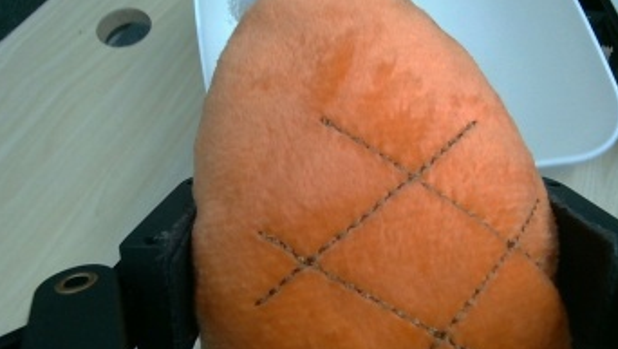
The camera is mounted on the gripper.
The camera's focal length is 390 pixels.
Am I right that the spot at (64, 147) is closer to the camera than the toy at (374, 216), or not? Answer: No
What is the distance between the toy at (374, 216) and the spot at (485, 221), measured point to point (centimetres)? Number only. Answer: 1.9
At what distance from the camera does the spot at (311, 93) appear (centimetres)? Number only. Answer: 6.8
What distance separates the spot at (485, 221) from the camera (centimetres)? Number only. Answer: 6.5
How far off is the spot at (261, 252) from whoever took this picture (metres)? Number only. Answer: 0.065
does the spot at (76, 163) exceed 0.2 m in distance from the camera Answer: Yes
